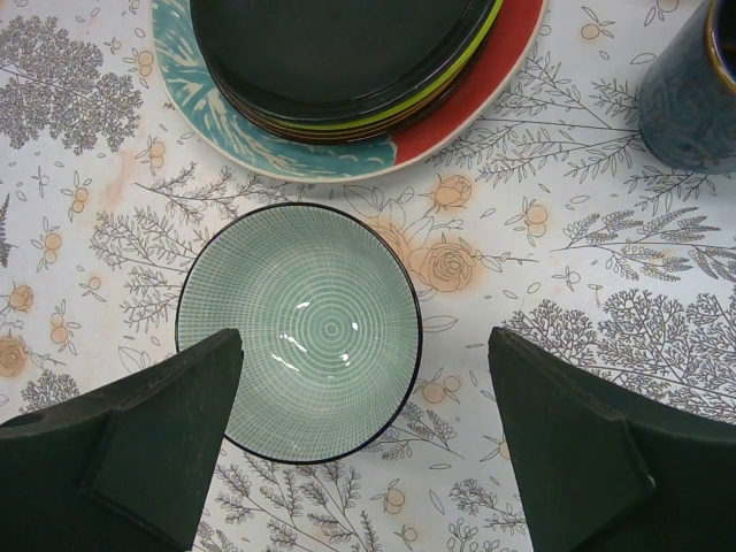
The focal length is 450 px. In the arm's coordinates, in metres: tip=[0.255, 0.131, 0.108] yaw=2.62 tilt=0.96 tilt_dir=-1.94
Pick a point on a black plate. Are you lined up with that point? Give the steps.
Black plate: at (300, 60)
Spot straight below the gripper: (395, 331)
Gap right in the picture ≈ -0.040 m
Gap up in the picture ≈ 0.124 m
Picture right, in the arm's axes = (cos(yaw), sin(yaw)) = (cos(2.62), sin(2.62)) = (-0.867, 0.498)
Picture up, in the arm's axes = (-sin(yaw), cos(yaw)) = (-0.498, -0.867)
Move = gap right · picture right + gap up · picture up = -0.040 · (-0.867, 0.498) + 0.124 · (-0.498, -0.867) = (-0.027, -0.127) m
New position = tip + move = (0.255, 0.131) + (-0.027, -0.127) = (0.228, 0.004) m
Distance to move = √((-0.027)² + (-0.127)²) = 0.130 m
Lined up (within 0.02 m)? 0.130 ≥ 0.02, so no
